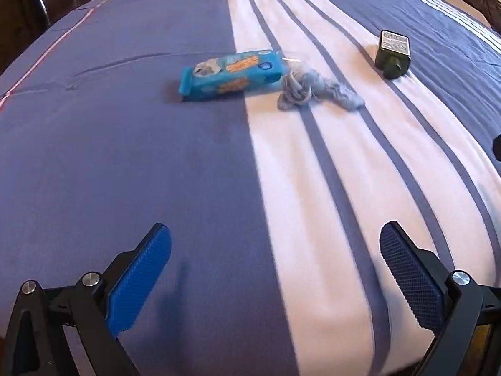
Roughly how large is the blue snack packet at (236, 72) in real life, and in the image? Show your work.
Real size ≈ 9.5 cm
Edge pixels: (179, 85), (283, 63)
Apparent size = √((283 − 179)² + (85 − 63)²) = 106 px
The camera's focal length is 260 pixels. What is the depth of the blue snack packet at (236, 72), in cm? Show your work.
Depth = focal length × real size ÷ apparent size = 260 × 9.5 ÷ 106 = 23.3 cm
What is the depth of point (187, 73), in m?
0.221
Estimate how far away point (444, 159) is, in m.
0.172
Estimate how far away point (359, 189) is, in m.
0.157
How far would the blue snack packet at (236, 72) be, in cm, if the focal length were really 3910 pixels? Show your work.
Depth = focal length × real size ÷ apparent size = 3910 × 9.5 ÷ 106 = 350.4 cm
